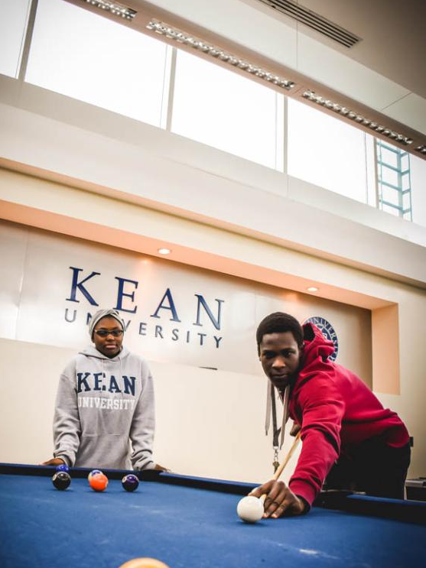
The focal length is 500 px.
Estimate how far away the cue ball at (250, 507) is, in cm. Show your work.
Endpoints: (250, 495), (250, 523)
True size ≈ 8.1 cm
Apparent size = 523 - 495 = 28 px
Distance = focal length × true size / apparent size = 500 × 8.1 / 28 = 144.6 cm
